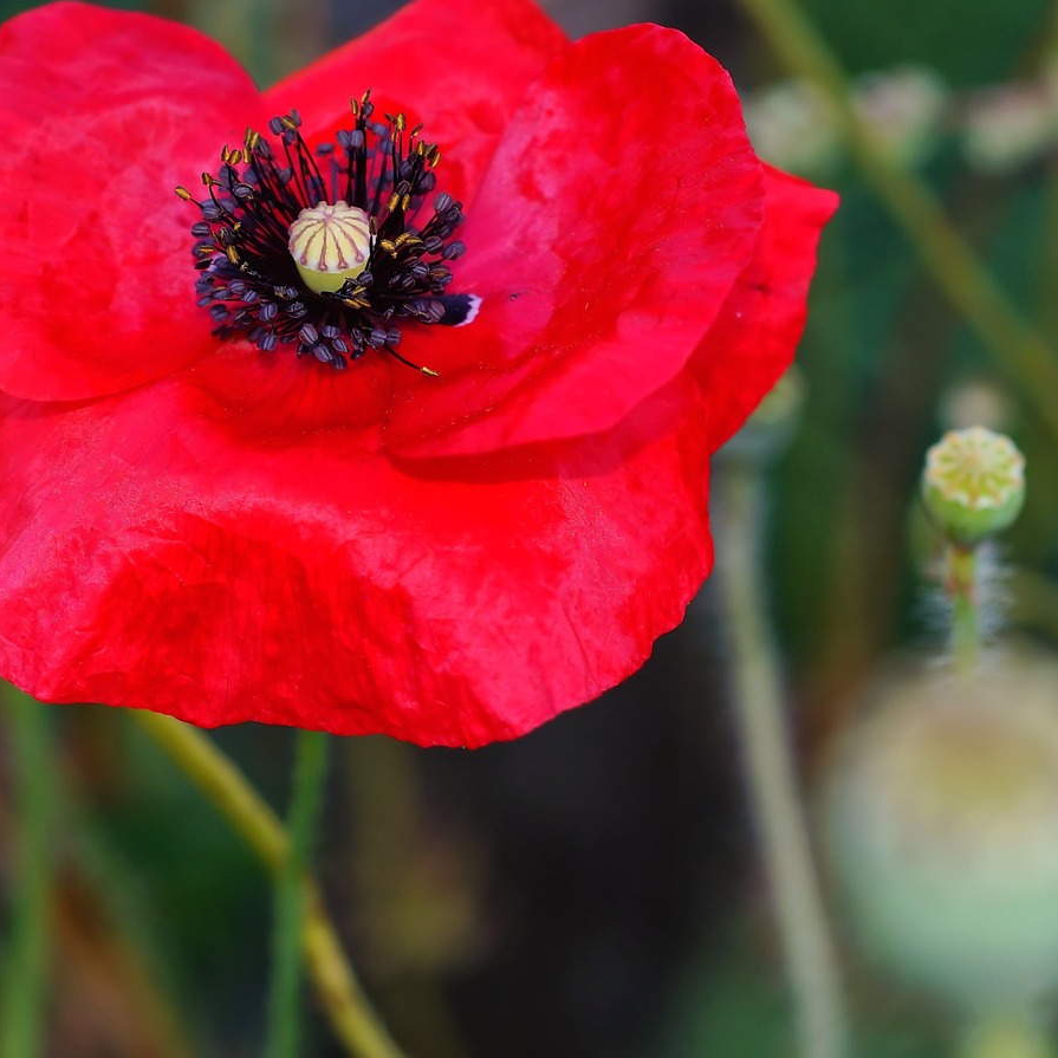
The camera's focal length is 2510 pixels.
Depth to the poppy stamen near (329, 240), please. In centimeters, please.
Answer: 20.6
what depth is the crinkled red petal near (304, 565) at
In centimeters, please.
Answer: 18.6
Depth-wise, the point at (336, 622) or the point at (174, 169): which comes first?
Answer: point at (336, 622)
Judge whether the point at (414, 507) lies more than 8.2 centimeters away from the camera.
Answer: yep
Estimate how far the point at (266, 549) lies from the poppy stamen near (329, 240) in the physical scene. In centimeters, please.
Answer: 3.1
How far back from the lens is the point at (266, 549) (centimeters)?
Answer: 18.7
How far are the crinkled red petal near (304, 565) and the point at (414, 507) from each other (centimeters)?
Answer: 0.9
